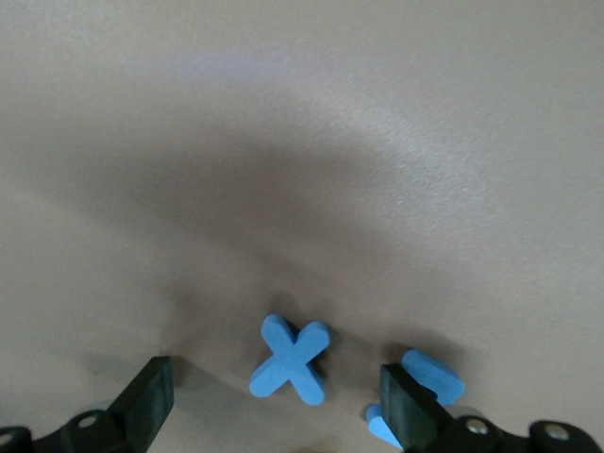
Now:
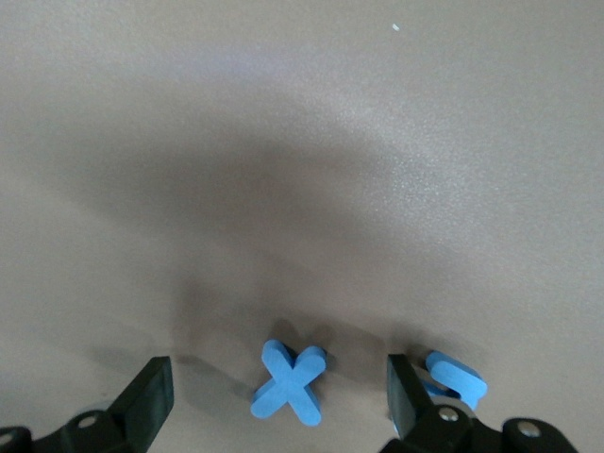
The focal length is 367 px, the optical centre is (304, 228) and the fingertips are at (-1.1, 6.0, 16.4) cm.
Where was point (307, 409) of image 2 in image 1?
[309, 387]
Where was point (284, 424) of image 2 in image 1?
[285, 403]
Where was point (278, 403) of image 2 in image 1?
[279, 381]
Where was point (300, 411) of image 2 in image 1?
[302, 390]
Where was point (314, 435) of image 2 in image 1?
[317, 416]
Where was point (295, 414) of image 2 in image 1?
[297, 393]
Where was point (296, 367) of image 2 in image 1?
[297, 343]
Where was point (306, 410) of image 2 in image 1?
[308, 388]
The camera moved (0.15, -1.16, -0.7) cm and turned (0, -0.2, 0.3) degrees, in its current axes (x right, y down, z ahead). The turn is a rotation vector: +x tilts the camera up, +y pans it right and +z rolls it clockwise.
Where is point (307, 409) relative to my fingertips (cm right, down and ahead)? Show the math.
In image 1: (309, 387)
Lens distortion: small
Without the rotation = (309, 387) rotated by (0, 0.2, -0.3) degrees = (311, 387)
Shift in y = 387 − 409 = -22 px
Pixels from centre = 387 − 228 = 159 px
Depth = (focal length × move down − pixels from centre × move ahead) ÷ shift = (367 × (-1.16) − 159 × (-0.7)) ÷ (-22) = (-425.72 − (-111.3)) ÷ (-22) = -314.42 ÷ (-22) = 14.3 cm
Right of the camera = (x − centre x) × depth ÷ focal length = (307 − 304) × 14.3 ÷ 367 = 0.1 cm
Down from the camera = (y − centre y) × depth ÷ focal length = (409 − 228) × 14.3 ÷ 367 = 7.1 cm
Offset = (right, down, depth) − fingertips = (0.1, 7.1, 14.3) − (-1.1, 6.0, 16.4) = (1.2, 1.1, -2.1) cm
Between the fingers? yes
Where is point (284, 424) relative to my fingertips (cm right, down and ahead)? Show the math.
In image 1: (285, 403)
Lens distortion: small
Without the rotation = (285, 403) rotated by (0, 0.2, -0.3) degrees = (287, 403)
Shift in y = 403 − 424 = -21 px
Pixels from centre = 403 − 228 = 175 px
Depth = (focal length × move down − pixels from centre × move ahead) ÷ shift = (367 × (-1.16) − 175 × (-0.7)) ÷ (-21) = (-425.72 − (-122.5)) ÷ (-21) = -303.22 ÷ (-21) = 14.4 cm
Right of the camera = (x − centre x) × depth ÷ focal length = (284 − 304) × 14.4 ÷ 367 = -0.8 cm
Down from the camera = (y − centre y) × depth ÷ focal length = (424 − 228) × 14.4 ÷ 367 = 7.7 cm
Offset = (right, down, depth) − fingertips = (-0.8, 7.7, 14.4) − (-1.1, 6.0, 16.4) = (0.3, 1.7, -2.0) cm
Between the fingers? maybe
